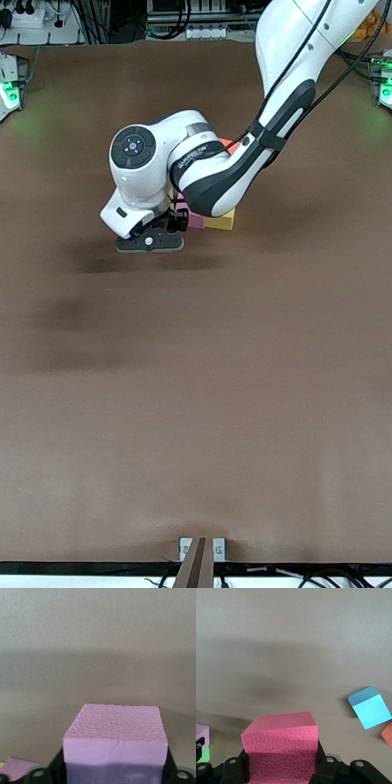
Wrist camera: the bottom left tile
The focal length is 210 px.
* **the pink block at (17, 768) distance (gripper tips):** 3.3 in
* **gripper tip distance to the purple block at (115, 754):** 2.0 in
